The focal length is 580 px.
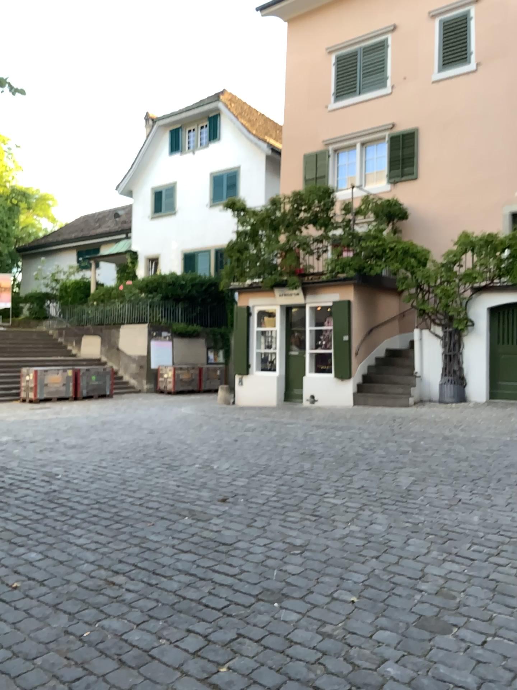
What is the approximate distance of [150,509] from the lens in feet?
15.4

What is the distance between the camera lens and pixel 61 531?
421 cm

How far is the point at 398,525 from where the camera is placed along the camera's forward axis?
4.27 m

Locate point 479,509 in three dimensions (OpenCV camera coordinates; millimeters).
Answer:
(1778, 1376, 4617)

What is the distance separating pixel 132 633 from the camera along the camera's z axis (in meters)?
2.73

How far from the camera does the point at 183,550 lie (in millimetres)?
3811

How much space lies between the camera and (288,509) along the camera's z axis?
15.5 ft

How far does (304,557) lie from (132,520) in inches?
58.3

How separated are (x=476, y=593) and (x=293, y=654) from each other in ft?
3.99

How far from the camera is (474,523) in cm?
429

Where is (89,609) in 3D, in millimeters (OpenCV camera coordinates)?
(-872, 1404, 2982)

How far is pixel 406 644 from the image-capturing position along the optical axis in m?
2.63

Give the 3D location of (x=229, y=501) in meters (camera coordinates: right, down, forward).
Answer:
(-0.24, 1.40, 4.94)

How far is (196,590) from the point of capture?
3.19 meters
